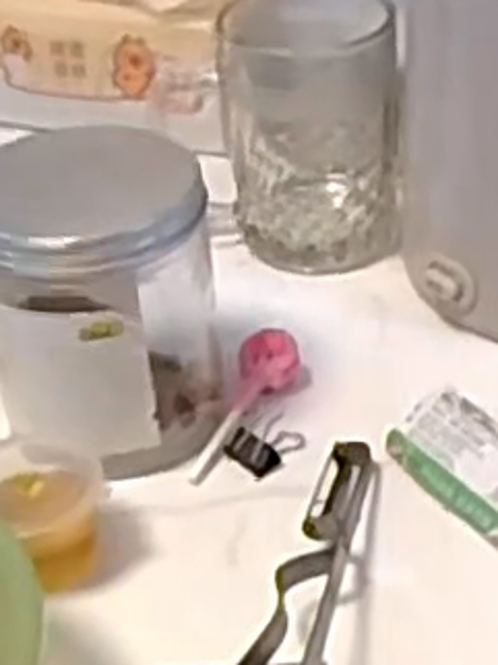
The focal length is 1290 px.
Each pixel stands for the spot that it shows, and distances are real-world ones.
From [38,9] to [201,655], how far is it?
392 mm

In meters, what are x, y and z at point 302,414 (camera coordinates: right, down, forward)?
(0.021, 0.031, 0.491)

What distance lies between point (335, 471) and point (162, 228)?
0.107m

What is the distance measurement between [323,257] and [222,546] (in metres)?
0.177

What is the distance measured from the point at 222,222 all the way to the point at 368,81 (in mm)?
100

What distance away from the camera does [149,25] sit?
64.1 cm

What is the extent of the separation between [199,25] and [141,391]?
246 mm

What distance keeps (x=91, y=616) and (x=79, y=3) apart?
353 millimetres

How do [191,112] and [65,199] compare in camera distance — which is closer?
[65,199]

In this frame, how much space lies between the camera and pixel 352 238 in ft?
1.854

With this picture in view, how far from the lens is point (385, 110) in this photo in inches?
21.67

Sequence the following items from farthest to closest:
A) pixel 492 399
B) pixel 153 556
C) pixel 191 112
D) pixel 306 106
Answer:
pixel 191 112 → pixel 306 106 → pixel 492 399 → pixel 153 556

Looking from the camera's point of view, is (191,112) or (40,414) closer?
(40,414)

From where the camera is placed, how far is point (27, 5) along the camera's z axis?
2.222 feet

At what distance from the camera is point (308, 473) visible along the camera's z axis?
0.460 meters

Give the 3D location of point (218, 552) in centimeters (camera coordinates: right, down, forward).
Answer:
(-1.1, 7.5, 43.5)

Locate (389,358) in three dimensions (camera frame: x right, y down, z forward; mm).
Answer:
(56, 10, 515)

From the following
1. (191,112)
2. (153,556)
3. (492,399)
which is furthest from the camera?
(191,112)

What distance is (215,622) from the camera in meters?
0.408

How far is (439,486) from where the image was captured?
44.5 cm

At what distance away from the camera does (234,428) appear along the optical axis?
476 millimetres

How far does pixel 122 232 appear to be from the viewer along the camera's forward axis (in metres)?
0.423
